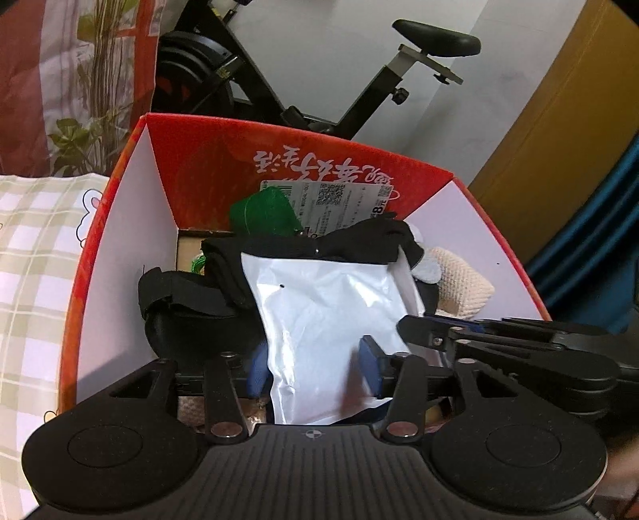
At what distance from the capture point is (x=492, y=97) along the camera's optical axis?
2.062ft

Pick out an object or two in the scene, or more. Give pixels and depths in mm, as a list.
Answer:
- exercise bike [374,95]: 724 mm
- white plastic pouch [320,320]: 171 mm
- label card [340,200]: 279 mm
- red strawberry box [116,248]: 121 mm

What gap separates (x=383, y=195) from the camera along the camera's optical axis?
28.9 centimetres

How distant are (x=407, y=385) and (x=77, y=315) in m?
0.115

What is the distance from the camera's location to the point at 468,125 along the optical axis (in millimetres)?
729

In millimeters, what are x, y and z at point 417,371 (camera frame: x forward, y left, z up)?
(91, -34, -33)

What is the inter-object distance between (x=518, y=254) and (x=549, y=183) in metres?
0.237

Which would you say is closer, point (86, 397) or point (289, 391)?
point (86, 397)

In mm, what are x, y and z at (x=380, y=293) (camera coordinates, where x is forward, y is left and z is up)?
(206, -46, -16)

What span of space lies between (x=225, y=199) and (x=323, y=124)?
0.544 m

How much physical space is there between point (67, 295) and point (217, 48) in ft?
2.562

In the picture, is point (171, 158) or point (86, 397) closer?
point (86, 397)

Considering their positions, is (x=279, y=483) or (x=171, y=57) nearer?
(x=279, y=483)

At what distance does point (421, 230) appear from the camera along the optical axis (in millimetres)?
306

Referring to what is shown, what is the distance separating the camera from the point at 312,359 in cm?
15.8

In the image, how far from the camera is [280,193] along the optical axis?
23.4cm

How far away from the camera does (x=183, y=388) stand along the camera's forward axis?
8.7 centimetres

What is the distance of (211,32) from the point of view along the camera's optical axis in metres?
0.595
